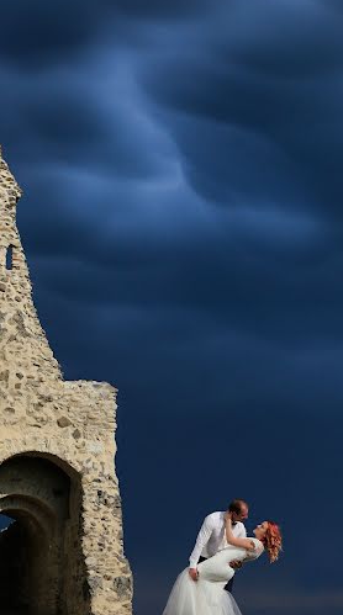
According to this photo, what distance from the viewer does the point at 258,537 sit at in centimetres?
1478

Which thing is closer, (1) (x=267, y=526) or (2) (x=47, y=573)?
(1) (x=267, y=526)

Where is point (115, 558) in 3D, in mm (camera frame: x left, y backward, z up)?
(1110, -21580, -4975)

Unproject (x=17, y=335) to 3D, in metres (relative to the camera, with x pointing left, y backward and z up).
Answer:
(3.15, -22.32, -0.58)

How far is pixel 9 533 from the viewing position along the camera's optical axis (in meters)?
25.0

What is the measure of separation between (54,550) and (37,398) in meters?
3.26

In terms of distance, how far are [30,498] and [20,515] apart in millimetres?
984

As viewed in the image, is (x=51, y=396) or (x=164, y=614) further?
(x=51, y=396)

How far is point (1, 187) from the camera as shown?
23.3 meters

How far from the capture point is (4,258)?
22.8 metres

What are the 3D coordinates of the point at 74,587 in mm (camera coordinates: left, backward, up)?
(1927, -21723, -5572)

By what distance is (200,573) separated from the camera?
1453cm

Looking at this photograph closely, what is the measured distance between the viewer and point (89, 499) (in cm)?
2188

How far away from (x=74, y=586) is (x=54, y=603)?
91 centimetres

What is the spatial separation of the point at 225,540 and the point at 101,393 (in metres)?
8.33

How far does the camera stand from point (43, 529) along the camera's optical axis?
22.9m

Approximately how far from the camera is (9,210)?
2321 centimetres

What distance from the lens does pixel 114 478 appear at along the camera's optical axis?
2227cm

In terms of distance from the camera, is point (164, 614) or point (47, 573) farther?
point (47, 573)

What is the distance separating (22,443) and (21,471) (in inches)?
39.7

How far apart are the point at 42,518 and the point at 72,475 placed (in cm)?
133
